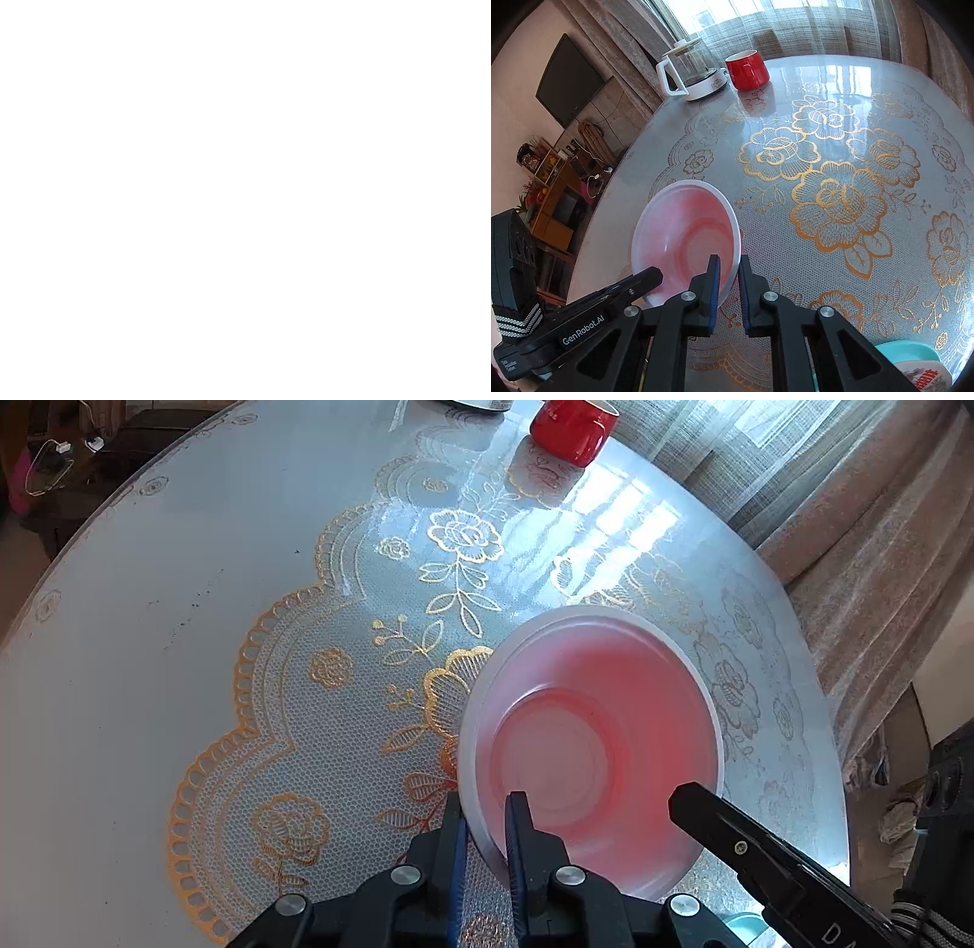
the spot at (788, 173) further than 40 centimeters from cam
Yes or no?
No.
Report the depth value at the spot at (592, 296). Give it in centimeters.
13 centimeters.
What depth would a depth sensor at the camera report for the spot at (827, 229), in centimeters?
16 centimeters.
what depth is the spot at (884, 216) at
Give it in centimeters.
14 centimeters.
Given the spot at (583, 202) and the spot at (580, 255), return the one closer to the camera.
The spot at (580, 255).
